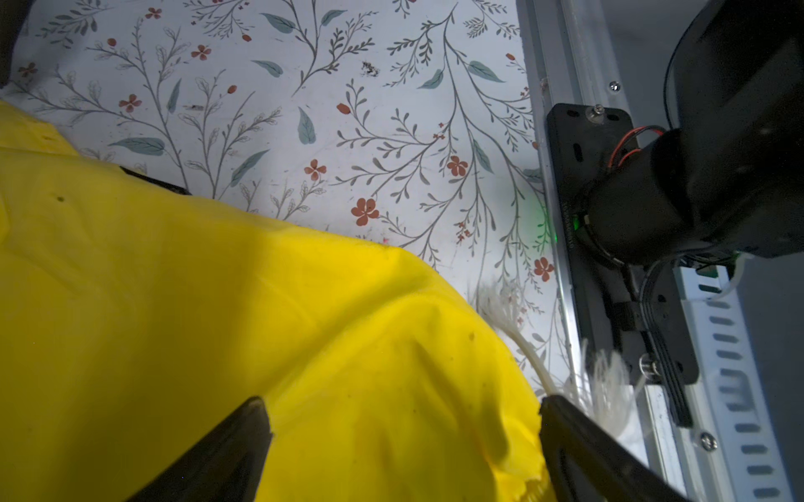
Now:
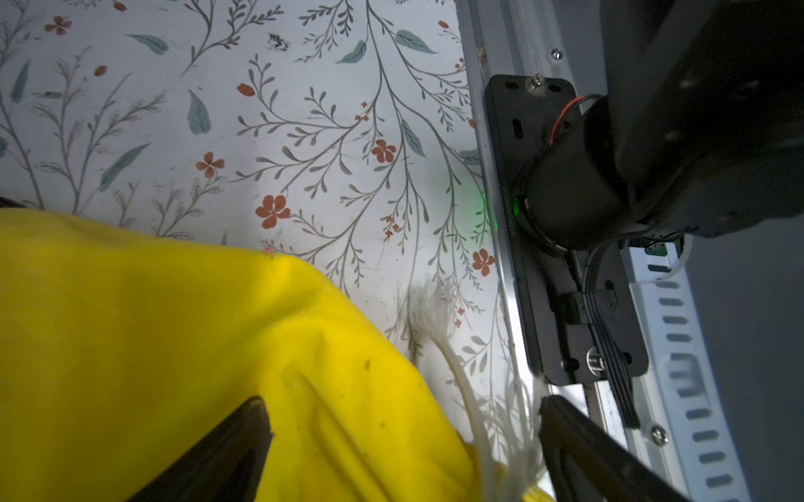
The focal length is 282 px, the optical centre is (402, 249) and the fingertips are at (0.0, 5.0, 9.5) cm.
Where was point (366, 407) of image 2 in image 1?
[471, 370]
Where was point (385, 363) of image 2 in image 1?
[485, 337]
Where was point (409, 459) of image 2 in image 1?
[503, 415]
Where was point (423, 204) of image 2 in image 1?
[490, 214]
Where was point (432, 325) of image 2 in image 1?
[502, 318]
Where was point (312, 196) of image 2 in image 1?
[396, 201]
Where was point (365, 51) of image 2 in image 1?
[442, 79]
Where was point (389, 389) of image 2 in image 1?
[488, 358]
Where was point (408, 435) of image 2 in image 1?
[503, 396]
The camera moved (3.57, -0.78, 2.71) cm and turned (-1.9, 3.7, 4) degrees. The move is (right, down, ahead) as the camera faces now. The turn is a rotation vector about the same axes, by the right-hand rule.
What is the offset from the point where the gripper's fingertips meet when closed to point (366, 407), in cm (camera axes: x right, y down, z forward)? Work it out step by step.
In image 1: (471, 370)
Lens distortion: small
With the camera's turn undone = (471, 370) rotated by (1.9, -3.7, -4) degrees = (459, 353)
Shift in x = 459 − 366 = 93 px
Pixels from centre = 459 − 402 = 57 px
Depth = (focal length × move right − pixels from centre × move ahead) / shift = (282 × 3.57 − 57 × 2.71) / 93 = (1006.74 − 154.47) / 93 = 852.27 / 93 = 9.2 cm
Right of the camera ≈ -1.1 cm
Down from the camera ≈ 4.8 cm
Offset = (right, down, depth) − fingertips = (-1.1, 4.8, 9.2) − (0.0, 5.0, 9.5) = (-1.1, -0.2, -0.3) cm
Is that point where the fingertips would close? yes
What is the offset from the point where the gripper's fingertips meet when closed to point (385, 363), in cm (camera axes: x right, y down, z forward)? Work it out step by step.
In image 1: (485, 337)
Lens distortion: small
With the camera's turn undone = (485, 337) rotated by (1.9, -3.7, -4) degrees = (470, 320)
Shift in x = 470 − 385 = 85 px
Pixels from centre = 470 − 402 = 68 px
Depth = (focal length × move right − pixels from centre × move ahead) / shift = (282 × 3.57 − 68 × 2.71) / 85 = (1006.74 − 184.28) / 85 = 822.46 / 85 = 9.7 cm
Right of the camera ≈ -0.6 cm
Down from the camera ≈ 3.7 cm
Offset = (right, down, depth) − fingertips = (-0.6, 3.7, 9.7) − (0.0, 5.0, 9.5) = (-0.6, -1.3, 0.2) cm
Is that point where the fingertips would close? maybe
